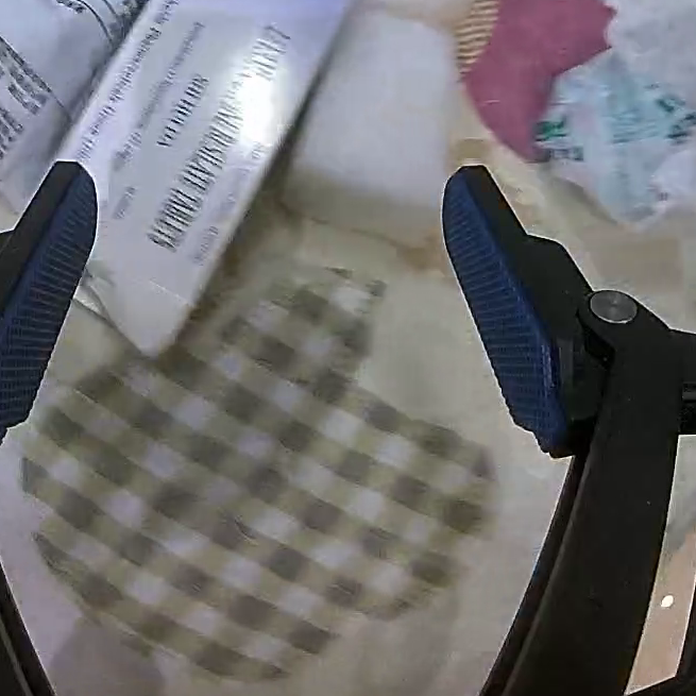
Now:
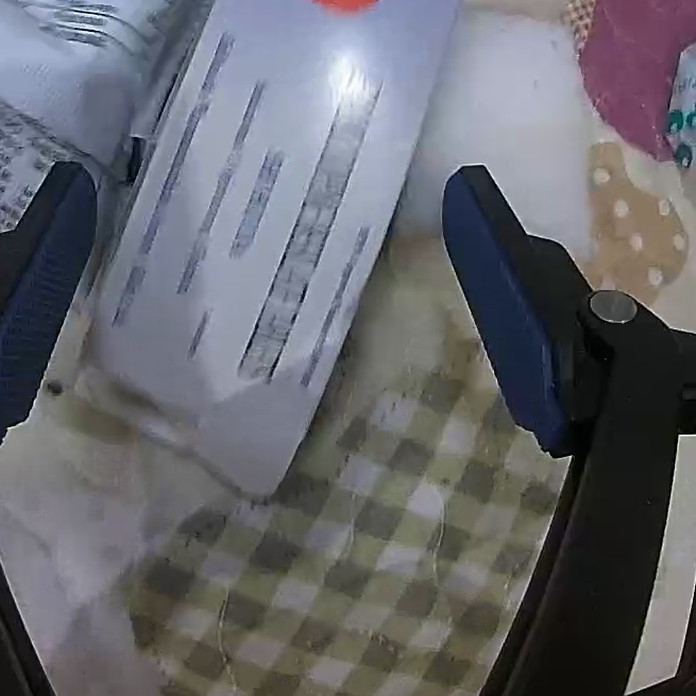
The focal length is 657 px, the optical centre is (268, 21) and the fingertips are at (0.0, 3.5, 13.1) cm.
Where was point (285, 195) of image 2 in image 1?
[203, 108]
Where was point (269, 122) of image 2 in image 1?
[199, 52]
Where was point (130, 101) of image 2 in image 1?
[93, 57]
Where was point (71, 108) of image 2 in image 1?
[47, 52]
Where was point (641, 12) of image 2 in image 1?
[532, 42]
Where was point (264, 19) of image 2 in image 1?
out of view
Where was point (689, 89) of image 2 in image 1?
[558, 106]
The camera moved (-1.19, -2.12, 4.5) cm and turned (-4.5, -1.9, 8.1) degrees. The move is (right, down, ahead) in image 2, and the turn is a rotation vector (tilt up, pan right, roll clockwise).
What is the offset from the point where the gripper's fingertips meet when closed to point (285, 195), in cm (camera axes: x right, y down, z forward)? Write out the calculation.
Same point in image 1: (203, 108)
Lens distortion: small
With the camera's turn undone = (203, 108) rotated by (4.5, 1.9, -8.1) degrees = (234, 63)
Disparity in y = 63 - 195 = -132 px
Pixels from centre = 63 - 21 = 42 px
Depth = (focal length * move down - pixels from centre * move ahead) / disparity = (657 * (-2.12) - 42 * 4.5) / (-132) = (-1392.84 - 189) / (-132) = -1581.84 / (-132) = 12.0 cm
Right of the camera = (x - centre x) * depth / focal length = (285 - 268) * 12.0 / 657 = 0.3 cm
Down from the camera = (y - centre y) * depth / focal length = (195 - 21) * 12.0 / 657 = 3.2 cm
From the fingertips = (right, down, depth) - fingertips = (0.3, 3.2, 12.0) - (0.0, 3.5, 13.1) = (0.3, -0.3, -1.1) cm
If I closed now, would that point be between the fingertips? yes
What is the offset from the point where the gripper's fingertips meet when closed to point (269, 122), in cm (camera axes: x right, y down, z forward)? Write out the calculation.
Same point in image 1: (199, 52)
Lens distortion: small
With the camera's turn undone = (199, 52) rotated by (4.5, 1.9, -8.1) degrees = (222, 8)
Disparity in y = 8 - 122 = -114 px
Pixels from centre = 8 - 21 = -13 px
Depth = (focal length * move down - pixels from centre * move ahead) / disparity = (657 * (-2.12) - (-13) * 4.5) / (-114) = (-1392.84 - (-58.5)) / (-114) = -1334.34 / (-114) = 11.7 cm
Right of the camera = (x - centre x) * depth / focal length = (269 - 268) * 11.7 / 657 = 0.0 cm
Down from the camera = (y - centre y) * depth / focal length = (122 - 21) * 11.7 / 657 = 1.8 cm
From the fingertips = (right, down, depth) - fingertips = (0.0, 1.8, 11.7) - (0.0, 3.5, 13.1) = (0.0, -1.7, -1.4) cm
If I closed now, would that point be between the fingertips? no
